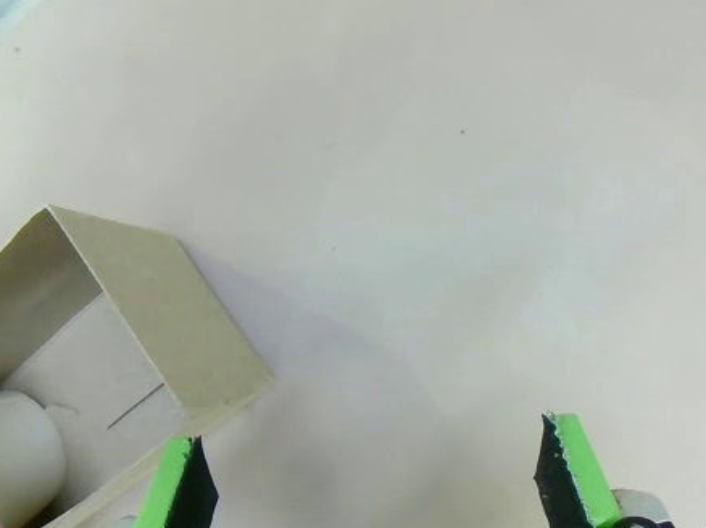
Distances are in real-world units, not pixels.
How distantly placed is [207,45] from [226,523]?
22.8 cm

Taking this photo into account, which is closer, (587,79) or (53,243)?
(53,243)

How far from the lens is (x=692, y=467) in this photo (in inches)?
8.33

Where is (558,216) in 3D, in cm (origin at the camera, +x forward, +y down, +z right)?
(23.4, -2.0, 8.6)

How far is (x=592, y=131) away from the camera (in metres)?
0.235

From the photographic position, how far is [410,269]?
0.794 ft

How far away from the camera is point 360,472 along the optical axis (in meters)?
0.236

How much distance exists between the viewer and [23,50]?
11.45 inches

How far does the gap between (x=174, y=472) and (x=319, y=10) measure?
0.723ft

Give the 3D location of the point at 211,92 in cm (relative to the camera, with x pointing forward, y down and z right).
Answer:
(26.6, -8.2, -6.7)

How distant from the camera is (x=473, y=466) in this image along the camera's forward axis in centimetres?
22.9

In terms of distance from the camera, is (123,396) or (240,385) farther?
(123,396)

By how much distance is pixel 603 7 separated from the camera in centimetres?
23.9

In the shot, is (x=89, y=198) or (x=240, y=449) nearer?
(x=240, y=449)

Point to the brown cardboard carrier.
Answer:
(76, 359)

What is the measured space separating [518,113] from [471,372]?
0.113m

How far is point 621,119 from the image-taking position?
0.233 m
